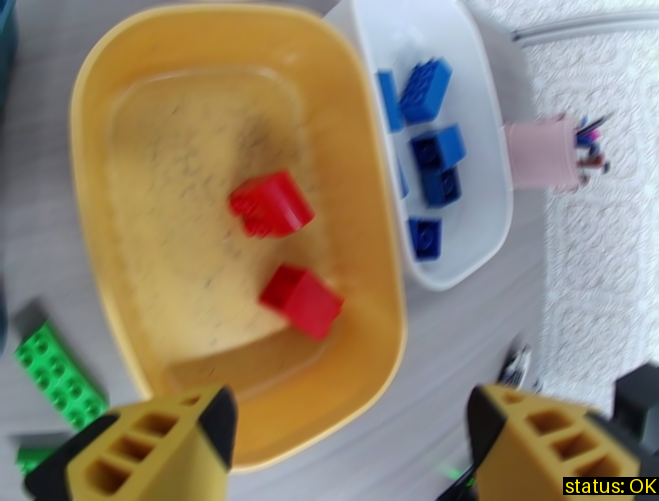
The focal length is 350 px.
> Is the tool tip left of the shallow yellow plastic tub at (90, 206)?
No
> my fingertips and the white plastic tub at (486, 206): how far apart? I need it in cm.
27.9 cm
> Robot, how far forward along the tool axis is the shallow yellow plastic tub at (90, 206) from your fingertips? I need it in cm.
4.6 cm
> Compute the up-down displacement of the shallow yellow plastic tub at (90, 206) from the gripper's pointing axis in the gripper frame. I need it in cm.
Up by 4.8 cm
